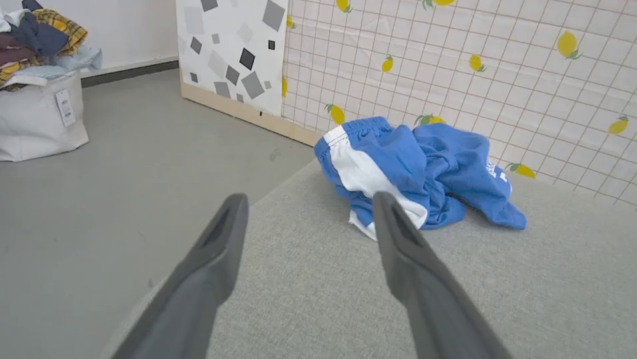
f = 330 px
As the crow flies, the surface at (13, 204) to the surface at (371, 139) is 101.3 centimetres.
The surface at (49, 69) sits 89.8 centimetres from the camera.
Of the surface at (13, 204) and the surface at (371, 139), the one nearer the lens is the surface at (371, 139).
